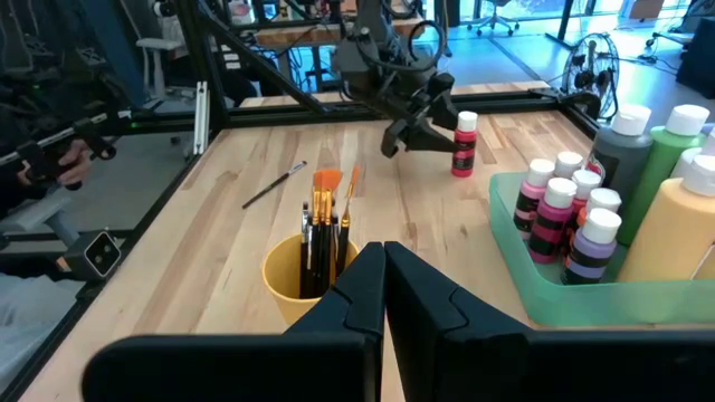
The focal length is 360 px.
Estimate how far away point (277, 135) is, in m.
0.746
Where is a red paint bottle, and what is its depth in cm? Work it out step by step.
Position in the image: (465, 134)
Edges: (462, 177), (468, 111)
Span in the image = sqrt((468 - 462)^2 + (177 - 111)^2) = 66 px
True span: about 10.2 cm
Depth = focal length * true span / span in the image = 360 * 10.2 / 66 = 55.6 cm
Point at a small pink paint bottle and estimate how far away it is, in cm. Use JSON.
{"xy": [554, 210], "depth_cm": 37.2}
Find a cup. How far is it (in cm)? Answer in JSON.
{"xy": [282, 262], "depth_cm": 32.1}
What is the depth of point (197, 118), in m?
0.721
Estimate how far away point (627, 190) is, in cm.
37.9
